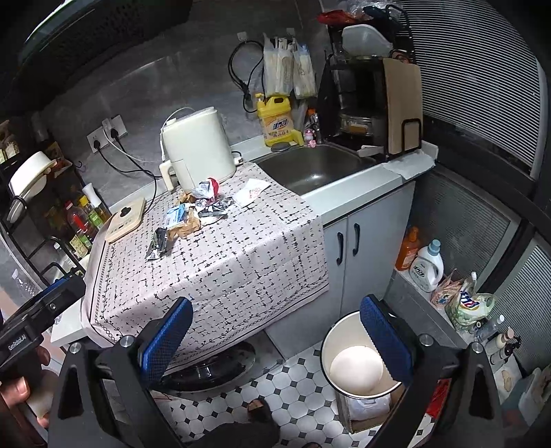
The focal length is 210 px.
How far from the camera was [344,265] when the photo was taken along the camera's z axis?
0.65 metres

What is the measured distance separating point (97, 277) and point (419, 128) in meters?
1.14

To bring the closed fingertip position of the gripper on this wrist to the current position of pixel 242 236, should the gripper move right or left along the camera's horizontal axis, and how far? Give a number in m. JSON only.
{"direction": "left", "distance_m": 0.073}

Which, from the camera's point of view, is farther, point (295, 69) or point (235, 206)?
point (295, 69)

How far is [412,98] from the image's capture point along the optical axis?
1.456ft

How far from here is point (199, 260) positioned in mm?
433

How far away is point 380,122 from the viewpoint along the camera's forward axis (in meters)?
0.53

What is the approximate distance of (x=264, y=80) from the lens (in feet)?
2.29

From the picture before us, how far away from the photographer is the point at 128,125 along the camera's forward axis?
59.4cm

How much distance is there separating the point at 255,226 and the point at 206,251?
0.12m

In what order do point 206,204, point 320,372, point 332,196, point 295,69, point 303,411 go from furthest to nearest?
point 320,372
point 303,411
point 295,69
point 206,204
point 332,196

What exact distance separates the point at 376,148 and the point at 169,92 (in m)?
0.77

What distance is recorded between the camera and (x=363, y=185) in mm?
515

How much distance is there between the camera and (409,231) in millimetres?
781

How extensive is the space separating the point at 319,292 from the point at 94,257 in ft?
2.51

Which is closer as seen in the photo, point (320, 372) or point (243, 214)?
point (243, 214)

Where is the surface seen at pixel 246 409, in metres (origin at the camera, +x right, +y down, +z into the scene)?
(-0.158, 0.933, 0.855)

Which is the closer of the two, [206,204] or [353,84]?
[206,204]

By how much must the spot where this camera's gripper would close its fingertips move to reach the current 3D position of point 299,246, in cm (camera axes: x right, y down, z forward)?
(5.3, -1.4, 35.3)

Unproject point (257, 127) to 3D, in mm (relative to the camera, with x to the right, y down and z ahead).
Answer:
(-77, -477, 842)

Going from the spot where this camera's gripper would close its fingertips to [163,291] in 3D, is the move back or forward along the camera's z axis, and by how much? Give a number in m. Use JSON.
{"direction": "forward", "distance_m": 0.261}

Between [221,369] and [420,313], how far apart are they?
0.96 meters

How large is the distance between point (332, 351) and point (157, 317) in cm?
47.4

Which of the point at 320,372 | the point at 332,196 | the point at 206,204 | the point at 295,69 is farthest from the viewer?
the point at 320,372

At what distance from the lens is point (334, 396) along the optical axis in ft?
2.73

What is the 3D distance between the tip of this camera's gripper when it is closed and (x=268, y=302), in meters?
0.44

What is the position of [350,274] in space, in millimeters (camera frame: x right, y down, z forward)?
(266, 137, 712)
